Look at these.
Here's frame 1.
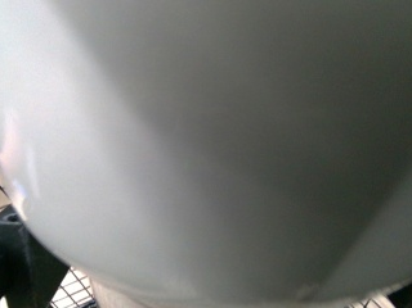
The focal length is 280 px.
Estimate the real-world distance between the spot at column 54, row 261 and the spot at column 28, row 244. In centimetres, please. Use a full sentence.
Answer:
From the spot at column 54, row 261 to the spot at column 28, row 244 it is 1 cm.
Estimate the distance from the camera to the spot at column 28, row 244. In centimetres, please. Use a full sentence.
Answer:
From the lens, the spot at column 28, row 244 is about 6 cm away.
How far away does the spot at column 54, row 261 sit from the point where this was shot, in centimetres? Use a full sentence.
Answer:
By my estimate, the spot at column 54, row 261 is 7 cm from the camera.
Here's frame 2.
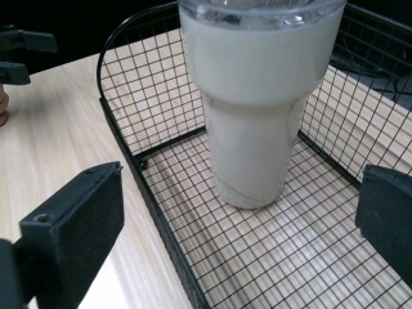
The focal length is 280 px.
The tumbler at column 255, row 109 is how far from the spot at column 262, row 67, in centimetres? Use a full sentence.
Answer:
The 3D distance between the spot at column 262, row 67 and the tumbler at column 255, row 109 comes to 3 cm.
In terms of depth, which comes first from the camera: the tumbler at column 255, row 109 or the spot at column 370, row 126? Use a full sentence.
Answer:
Of the tumbler at column 255, row 109 and the spot at column 370, row 126, nearest the camera position is the tumbler at column 255, row 109.
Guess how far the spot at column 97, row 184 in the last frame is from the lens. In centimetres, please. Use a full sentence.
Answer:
The distance from the camera to the spot at column 97, row 184 in the last frame is 8 cm.
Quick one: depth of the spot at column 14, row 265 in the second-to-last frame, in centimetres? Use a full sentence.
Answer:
The camera sees the spot at column 14, row 265 in the second-to-last frame at a depth of 6 cm.
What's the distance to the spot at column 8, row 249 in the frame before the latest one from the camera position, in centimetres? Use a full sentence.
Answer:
The spot at column 8, row 249 in the frame before the latest one is at a depth of 6 cm.
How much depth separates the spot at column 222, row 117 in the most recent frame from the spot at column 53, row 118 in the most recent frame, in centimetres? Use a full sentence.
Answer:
With the spot at column 222, row 117 in the most recent frame set to zero depth, the spot at column 53, row 118 in the most recent frame sits at 22 cm.
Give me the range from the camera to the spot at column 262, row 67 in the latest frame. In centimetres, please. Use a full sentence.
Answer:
The distance between the camera and the spot at column 262, row 67 in the latest frame comes out to 15 cm.
